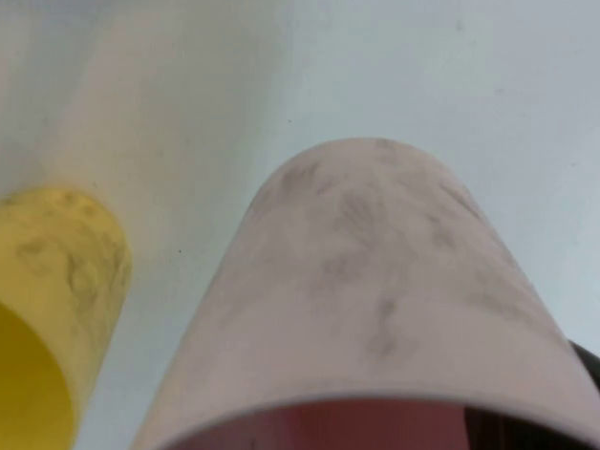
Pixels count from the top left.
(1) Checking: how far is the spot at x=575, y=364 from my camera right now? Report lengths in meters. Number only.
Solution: 0.096
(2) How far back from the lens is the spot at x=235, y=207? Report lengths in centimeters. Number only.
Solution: 25.2
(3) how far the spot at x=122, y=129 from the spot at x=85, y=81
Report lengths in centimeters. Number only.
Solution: 2.3
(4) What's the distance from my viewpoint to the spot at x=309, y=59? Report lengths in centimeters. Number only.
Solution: 22.9
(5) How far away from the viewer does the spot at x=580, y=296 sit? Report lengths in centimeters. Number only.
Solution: 25.7
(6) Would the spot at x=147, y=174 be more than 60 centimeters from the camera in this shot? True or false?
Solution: False
